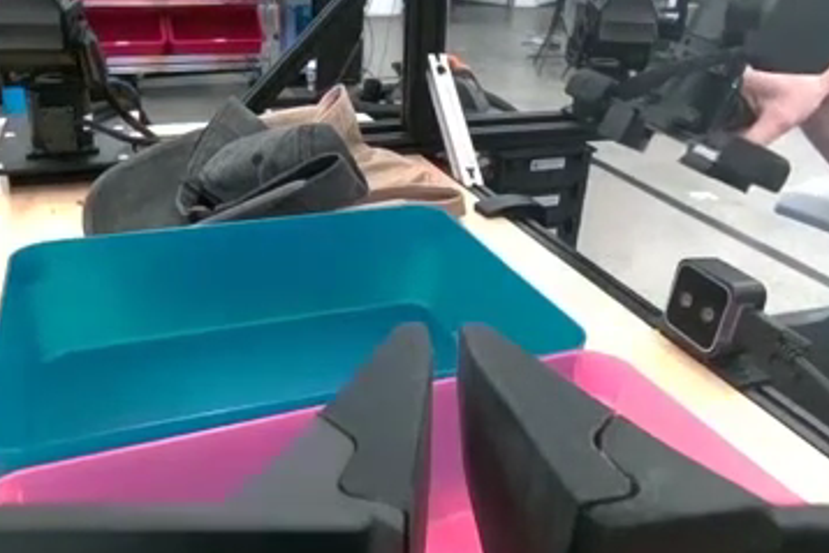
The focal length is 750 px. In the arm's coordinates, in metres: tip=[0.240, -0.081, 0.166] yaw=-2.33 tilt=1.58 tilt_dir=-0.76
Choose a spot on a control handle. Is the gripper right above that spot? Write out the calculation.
Control handle: pixel (744, 163)
Going straight down, the gripper lands: below the picture
Offset right in the picture ≈ 0.217 m
Offset up in the picture ≈ 0.354 m
Picture right, in the arm's axes = (cos(yaw), sin(yaw)) = (cos(-2.33), sin(-2.33)) = (-0.688, -0.725)
Picture up, in the arm's axes = (-sin(yaw), cos(yaw)) = (0.725, -0.688)
Move = offset right × picture right + offset up × picture up = 0.217 × (-0.688, -0.725) + 0.354 × (0.725, -0.688) = (0.107, -0.401) m
Target = tip + move = (0.240, -0.081) + (0.107, -0.401) = (0.347, -0.482) m
Distance to move = √(0.107² + (-0.401)²) = 0.415 m
Lined up (within 0.02 m)? 0.415 ≥ 0.02, so no
